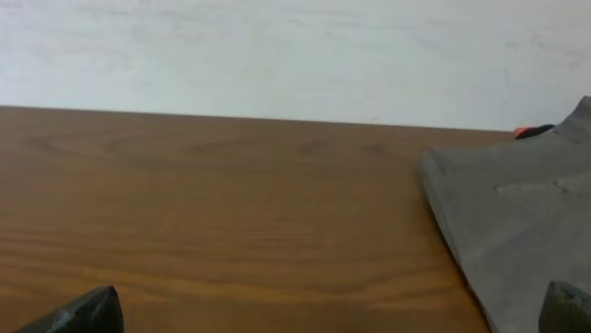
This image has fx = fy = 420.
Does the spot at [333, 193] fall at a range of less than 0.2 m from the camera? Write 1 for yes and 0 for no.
0

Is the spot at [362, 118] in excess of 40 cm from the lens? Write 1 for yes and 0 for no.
1

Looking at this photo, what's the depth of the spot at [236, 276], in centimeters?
34.6 cm

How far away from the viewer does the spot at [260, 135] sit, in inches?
22.6 in

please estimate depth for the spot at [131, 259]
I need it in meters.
0.360 m

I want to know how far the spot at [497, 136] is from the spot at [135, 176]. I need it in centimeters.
48.9 cm

